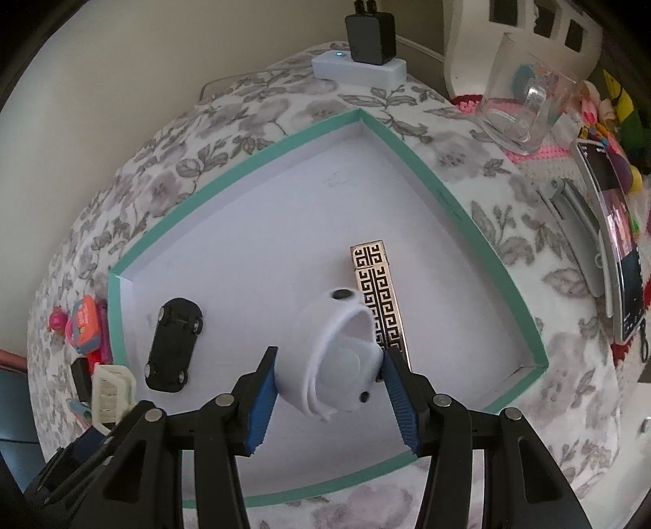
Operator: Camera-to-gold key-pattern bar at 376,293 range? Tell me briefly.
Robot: Approximately 13.8 centimeters.
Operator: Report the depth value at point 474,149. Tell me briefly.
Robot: Looks like 17.2 centimeters.
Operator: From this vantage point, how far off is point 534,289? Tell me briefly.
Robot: It's roughly 13.3 centimeters from the lens.
